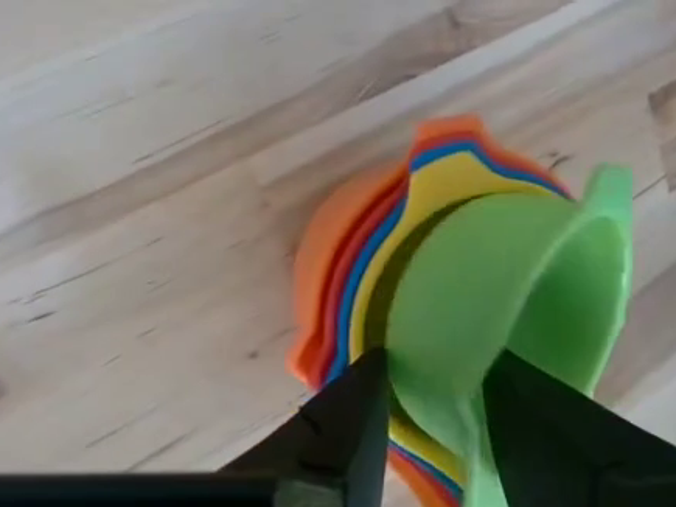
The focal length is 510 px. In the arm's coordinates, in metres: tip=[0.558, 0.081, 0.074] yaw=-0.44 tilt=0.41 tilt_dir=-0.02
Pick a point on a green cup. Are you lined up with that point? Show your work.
Green cup: pixel (510, 304)
Spot straight below the gripper: (441, 368)
Offset right in the picture ~ 0.006 m
Offset up in the picture ~ 0.018 m
Picture right, in the arm's axes = (cos(yaw), sin(yaw)) = (cos(-0.44), sin(-0.44)) = (0.905, -0.426)
Picture up, in the arm's axes = (-sin(yaw), cos(yaw)) = (0.426, 0.905)
Move = offset right * picture right + offset up * picture up = 0.006 * (0.905, -0.426) + 0.018 * (0.426, 0.905) = (0.013, 0.014) m
New position = tip + move = (0.558, 0.081) + (0.013, 0.014) = (0.571, 0.095) m
Length of the move = sqrt(0.013**2 + 0.014**2) = 0.019 m
Lined up (within 0.02 m)? 0.019 < 0.02, so yes
